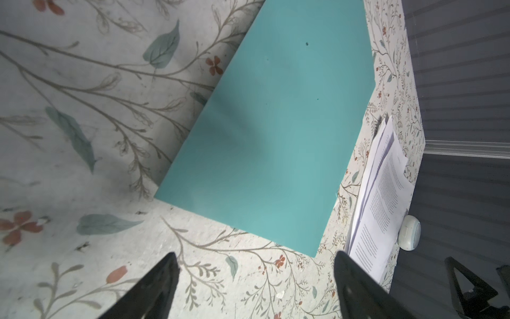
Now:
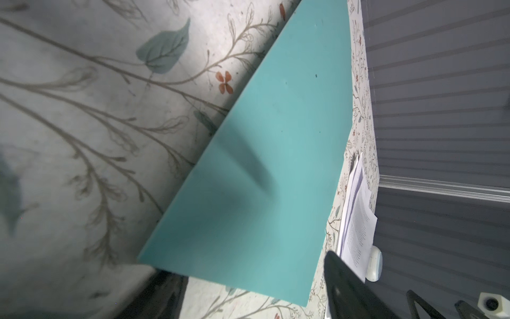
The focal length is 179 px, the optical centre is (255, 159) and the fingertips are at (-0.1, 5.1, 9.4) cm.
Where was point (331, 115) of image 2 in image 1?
[339, 79]
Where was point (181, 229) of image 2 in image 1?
[186, 177]
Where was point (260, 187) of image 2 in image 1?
[254, 147]
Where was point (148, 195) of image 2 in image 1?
[163, 155]
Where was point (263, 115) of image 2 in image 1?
[249, 88]
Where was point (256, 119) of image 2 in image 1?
[243, 93]
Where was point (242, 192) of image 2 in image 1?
[237, 150]
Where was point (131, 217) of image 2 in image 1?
[154, 168]
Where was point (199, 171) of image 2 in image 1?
[194, 134]
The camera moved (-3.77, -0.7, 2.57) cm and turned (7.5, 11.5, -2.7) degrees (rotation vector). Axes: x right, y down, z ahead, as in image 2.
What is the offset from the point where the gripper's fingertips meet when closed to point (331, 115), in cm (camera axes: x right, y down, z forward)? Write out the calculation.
In image 1: (339, 79)
Lens distortion: small
Corrected for the turn = (339, 79) rotated by (-7.5, -11.5, 2.7) degrees = (298, 113)
Shift in x = 298 - 331 = -33 px
Pixels from centre = 298 - 255 = 43 px
Depth = (focal length · move right - pixels from centre · move ahead) / shift = (179 · (-3.77) - 43 · 2.57) / (-33) = (-674.83 - 110.51) / (-33) = -785.34 / (-33) = 23.8 cm
Right of the camera ≈ 10.2 cm
Down from the camera ≈ -5.5 cm
Offset = (right, down, depth) - fingertips = (10.2, -5.5, 23.8) - (-0.1, 5.1, 9.4) = (10.3, -10.6, 14.4) cm
Between the fingers? no
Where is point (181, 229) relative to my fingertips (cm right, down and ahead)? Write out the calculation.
In image 1: (186, 177)
Lens distortion: small
Corrected for the turn = (186, 177) rotated by (-7.5, -11.5, 2.7) degrees = (137, 200)
Shift in x = 137 - 181 = -44 px
Pixels from centre = 137 - 255 = -118 px
Depth = (focal length · move right - pixels from centre · move ahead) / shift = (179 · (-3.77) - (-118) · 2.57) / (-44) = (-674.83 - (-303.26)) / (-44) = -371.57 / (-44) = 8.4 cm
Right of the camera ≈ -3.5 cm
Down from the camera ≈ 3.1 cm
Offset = (right, down, depth) - fingertips = (-3.5, 3.1, 8.4) - (-0.1, 5.1, 9.4) = (-3.4, -2.0, -1.0) cm
Between the fingers? no
